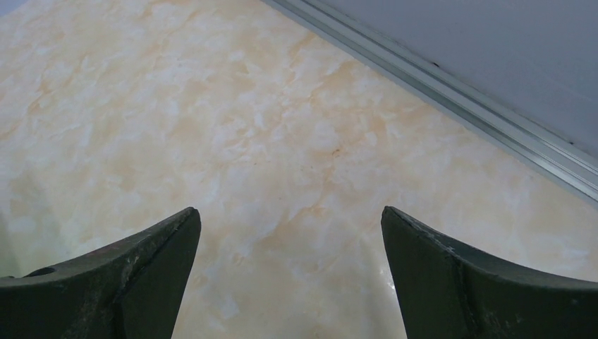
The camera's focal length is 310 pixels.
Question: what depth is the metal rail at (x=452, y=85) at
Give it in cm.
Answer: approximately 23.6 cm

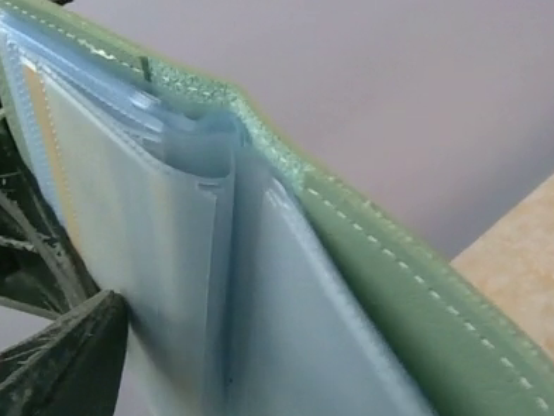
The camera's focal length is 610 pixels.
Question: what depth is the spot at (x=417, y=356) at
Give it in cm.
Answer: approximately 7.2 cm

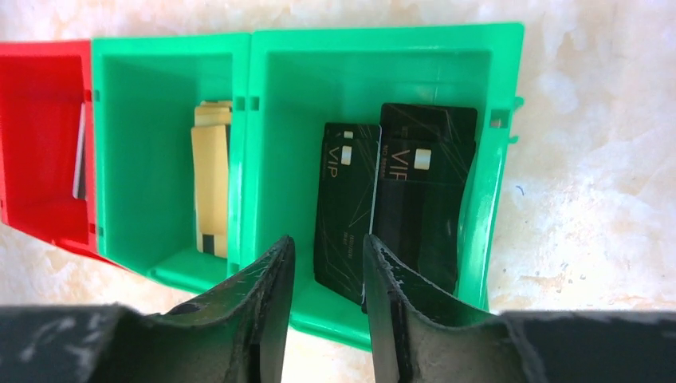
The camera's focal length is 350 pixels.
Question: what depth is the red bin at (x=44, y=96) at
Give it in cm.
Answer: approximately 28.4 cm

